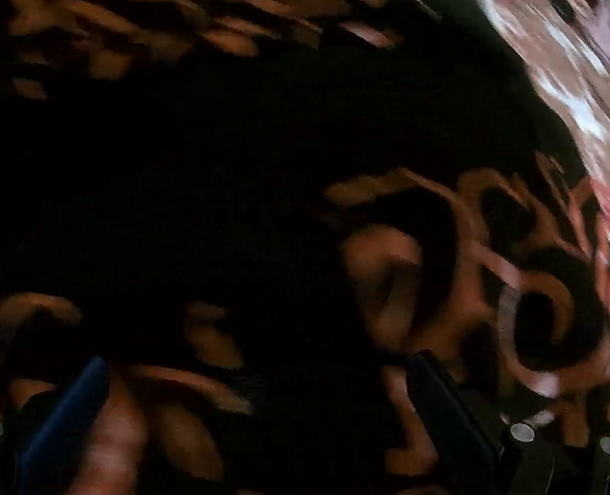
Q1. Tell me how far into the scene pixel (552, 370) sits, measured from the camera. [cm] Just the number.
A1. 16.2

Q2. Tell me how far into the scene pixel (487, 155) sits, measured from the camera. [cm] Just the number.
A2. 19.3

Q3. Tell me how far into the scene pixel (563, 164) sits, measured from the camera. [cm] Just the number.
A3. 22.3

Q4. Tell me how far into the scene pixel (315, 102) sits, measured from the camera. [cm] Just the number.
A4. 18.1

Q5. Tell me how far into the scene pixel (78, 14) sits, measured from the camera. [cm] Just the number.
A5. 16.2

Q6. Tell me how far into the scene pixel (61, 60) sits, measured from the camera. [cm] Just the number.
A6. 15.0

